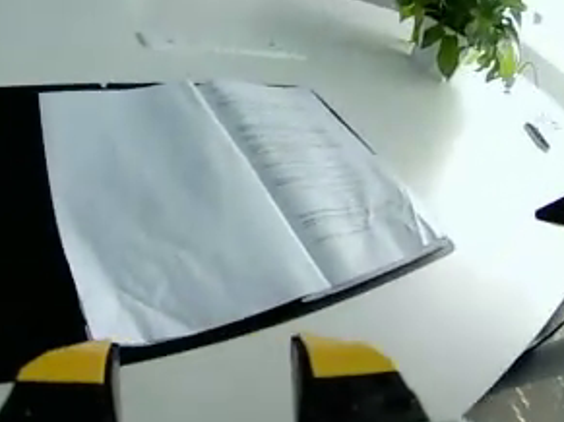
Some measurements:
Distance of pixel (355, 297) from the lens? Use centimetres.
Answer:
Along the camera's viewing axis, pixel (355, 297) is 33.5cm out.
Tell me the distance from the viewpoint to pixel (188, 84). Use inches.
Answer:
The camera sees pixel (188, 84) at a depth of 17.9in.
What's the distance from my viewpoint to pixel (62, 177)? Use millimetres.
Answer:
The z-distance from the camera to pixel (62, 177) is 301mm.
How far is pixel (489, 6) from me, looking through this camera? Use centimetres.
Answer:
From where the picture was taken, pixel (489, 6) is about 77.3cm away.
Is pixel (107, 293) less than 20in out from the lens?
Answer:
yes
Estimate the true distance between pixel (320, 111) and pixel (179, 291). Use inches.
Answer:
The direct distance between pixel (320, 111) and pixel (179, 291) works out to 13.6in.
